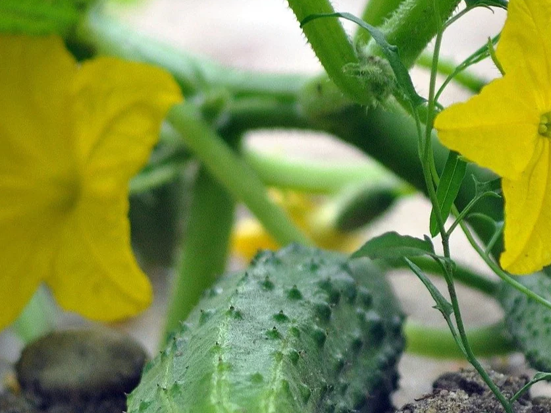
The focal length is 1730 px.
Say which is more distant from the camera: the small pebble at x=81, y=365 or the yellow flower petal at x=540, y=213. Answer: The small pebble is the farther one.
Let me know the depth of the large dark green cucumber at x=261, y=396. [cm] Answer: 27 cm or so.
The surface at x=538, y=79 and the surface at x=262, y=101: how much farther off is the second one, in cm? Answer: by 11 cm
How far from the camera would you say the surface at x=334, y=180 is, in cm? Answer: 49 cm or so.
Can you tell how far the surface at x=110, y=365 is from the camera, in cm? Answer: 36 cm from the camera.
